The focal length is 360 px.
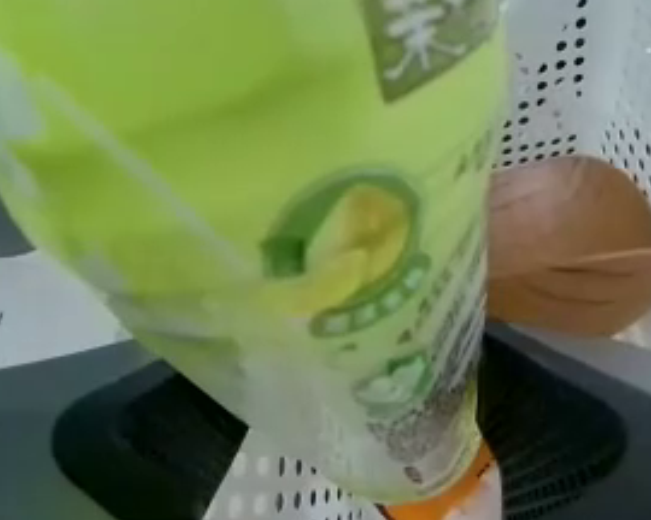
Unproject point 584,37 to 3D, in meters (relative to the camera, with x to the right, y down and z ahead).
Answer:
(0.181, -0.143, 0.181)

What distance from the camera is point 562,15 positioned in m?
0.172

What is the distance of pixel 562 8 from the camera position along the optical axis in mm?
168

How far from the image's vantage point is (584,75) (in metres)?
0.206

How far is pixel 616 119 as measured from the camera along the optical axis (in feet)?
0.693

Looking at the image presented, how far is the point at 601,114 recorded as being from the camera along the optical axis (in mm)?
224

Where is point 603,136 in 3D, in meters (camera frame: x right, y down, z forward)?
(0.226, -0.087, 0.234)

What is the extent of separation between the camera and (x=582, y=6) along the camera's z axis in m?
0.164

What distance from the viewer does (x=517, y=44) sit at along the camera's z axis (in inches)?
7.70

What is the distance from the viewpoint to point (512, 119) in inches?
9.81

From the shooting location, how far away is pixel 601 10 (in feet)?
0.526

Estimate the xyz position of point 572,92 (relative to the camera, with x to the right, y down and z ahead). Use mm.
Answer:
(191, -118, 221)
